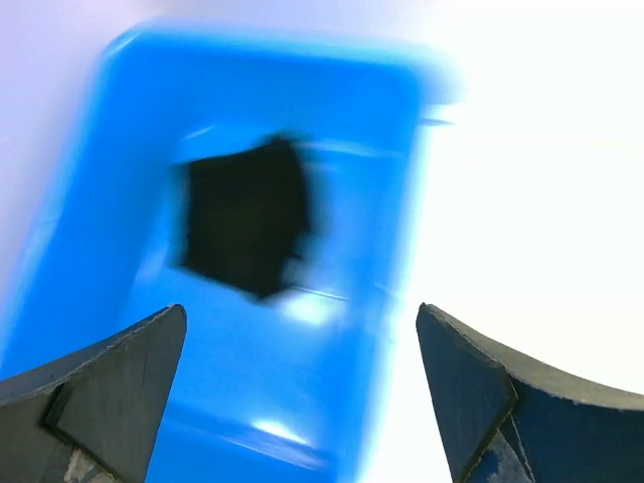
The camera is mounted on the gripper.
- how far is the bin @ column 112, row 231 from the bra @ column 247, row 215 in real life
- 132 mm.
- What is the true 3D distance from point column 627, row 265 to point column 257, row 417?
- 380 mm.
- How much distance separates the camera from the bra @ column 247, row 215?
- 423 mm.
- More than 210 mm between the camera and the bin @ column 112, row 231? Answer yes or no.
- Yes.
